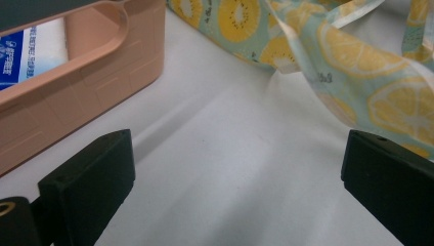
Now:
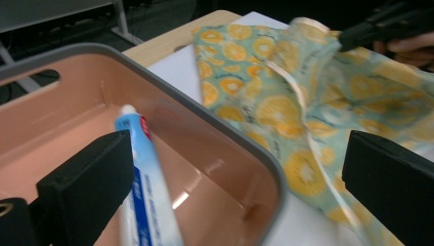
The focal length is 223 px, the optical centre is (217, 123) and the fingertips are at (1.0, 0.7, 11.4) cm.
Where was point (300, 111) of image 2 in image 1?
out of view
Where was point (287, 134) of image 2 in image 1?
out of view
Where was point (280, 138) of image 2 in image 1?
out of view
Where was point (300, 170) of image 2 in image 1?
[234, 13]
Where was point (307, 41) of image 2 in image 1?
out of view
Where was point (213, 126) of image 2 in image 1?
out of view
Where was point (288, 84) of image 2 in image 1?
out of view
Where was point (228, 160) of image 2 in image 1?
out of view
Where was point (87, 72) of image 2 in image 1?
out of view
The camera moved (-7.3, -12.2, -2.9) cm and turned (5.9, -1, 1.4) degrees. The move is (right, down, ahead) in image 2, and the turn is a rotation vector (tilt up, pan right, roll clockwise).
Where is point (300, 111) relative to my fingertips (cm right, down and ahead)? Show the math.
In image 1: out of view, so can't triangulate
Depth by eye ~ 26.5 cm
Right of the camera = (x - centre x) * depth / focal length = (300 - 217) * 26.5 / 223 = 9.9 cm
Down from the camera = (y - centre y) * depth / focal length = (111 - 123) * 26.5 / 223 = -1.4 cm
Offset = (right, down, depth) - fingertips = (9.9, -1.4, 26.5) - (1.0, 0.7, 11.4) = (8.9, -2.1, 15.1) cm
Would the fingertips close on that exact spot? no
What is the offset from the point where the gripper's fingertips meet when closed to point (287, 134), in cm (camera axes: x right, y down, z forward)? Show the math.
In image 1: out of view, so can't triangulate
Depth by eye ~ 26.7 cm
Right of the camera = (x - centre x) * depth / focal length = (287 - 217) * 26.7 / 223 = 8.4 cm
Down from the camera = (y - centre y) * depth / focal length = (134 - 123) * 26.7 / 223 = 1.3 cm
Offset = (right, down, depth) - fingertips = (8.4, 1.3, 26.7) - (1.0, 0.7, 11.4) = (7.4, 0.6, 15.3) cm
Would the fingertips close on that exact spot? no
